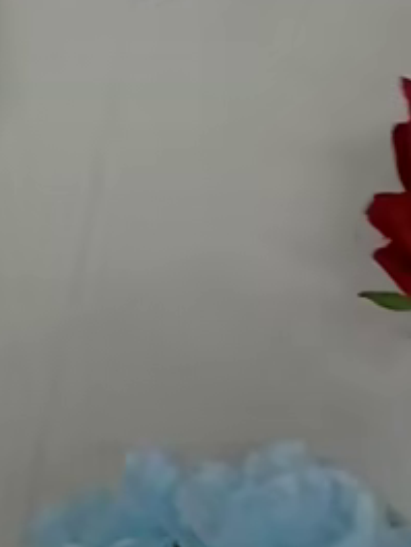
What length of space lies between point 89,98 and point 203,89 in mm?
57

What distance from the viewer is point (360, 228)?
0.305 meters

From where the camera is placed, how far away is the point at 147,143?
34.9 cm

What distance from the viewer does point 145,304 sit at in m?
0.347

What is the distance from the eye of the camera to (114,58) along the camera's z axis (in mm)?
358

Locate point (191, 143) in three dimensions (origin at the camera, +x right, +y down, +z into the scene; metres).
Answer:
(-0.006, -0.054, 0.339)

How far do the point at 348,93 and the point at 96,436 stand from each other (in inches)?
7.06

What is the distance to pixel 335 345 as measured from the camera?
0.307 m

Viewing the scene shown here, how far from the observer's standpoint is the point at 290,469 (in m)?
0.274

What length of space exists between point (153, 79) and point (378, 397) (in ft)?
0.533

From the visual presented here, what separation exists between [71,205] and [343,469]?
6.53 inches

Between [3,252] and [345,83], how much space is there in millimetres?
177

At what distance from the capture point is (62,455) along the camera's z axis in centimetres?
36.4

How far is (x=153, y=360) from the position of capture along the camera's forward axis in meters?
0.344

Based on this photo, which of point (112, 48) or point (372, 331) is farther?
point (112, 48)

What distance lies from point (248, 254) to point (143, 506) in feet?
0.375

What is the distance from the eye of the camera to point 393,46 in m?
0.302

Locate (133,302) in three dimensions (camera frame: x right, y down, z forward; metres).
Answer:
(-0.031, 0.013, 0.349)

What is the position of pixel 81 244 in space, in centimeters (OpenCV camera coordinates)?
(-5.5, -1.3, 36.3)
